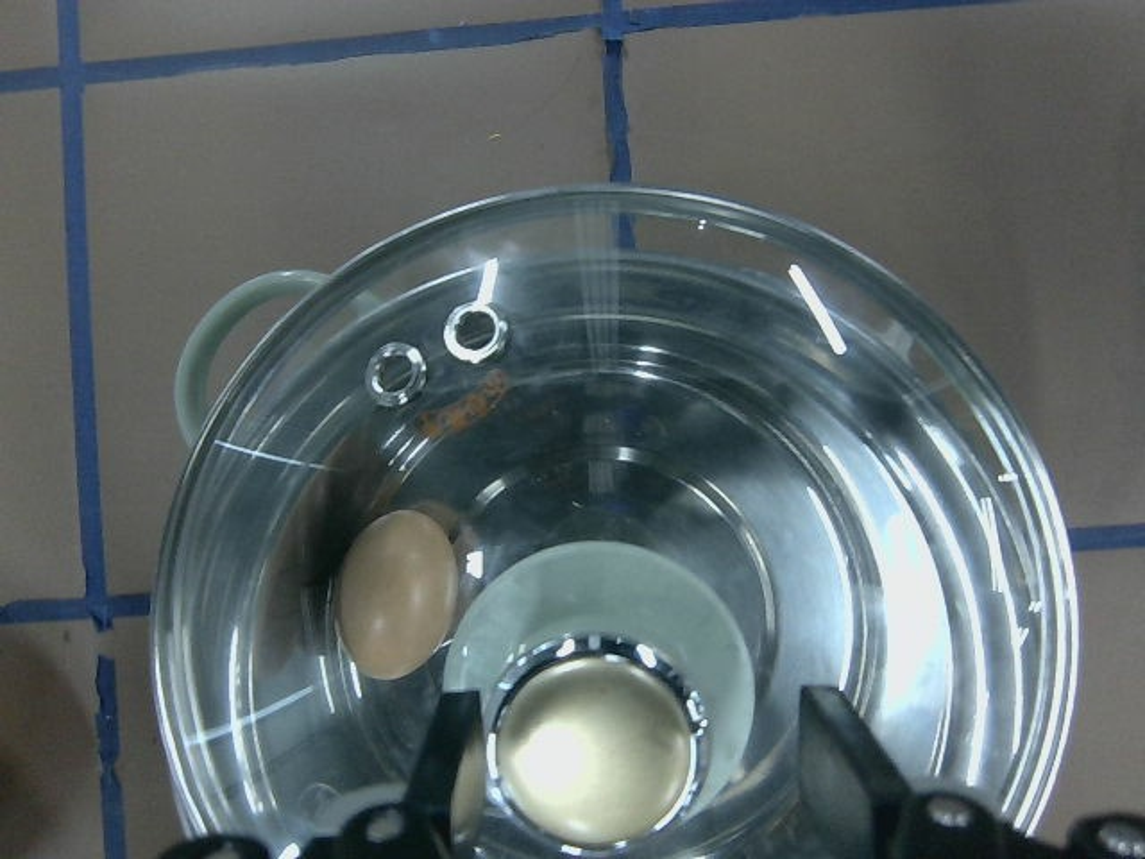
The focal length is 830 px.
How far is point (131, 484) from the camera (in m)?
0.36
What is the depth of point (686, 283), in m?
0.23
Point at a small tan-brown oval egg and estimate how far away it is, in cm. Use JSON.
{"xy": [396, 593], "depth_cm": 28.2}
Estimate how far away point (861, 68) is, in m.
0.35
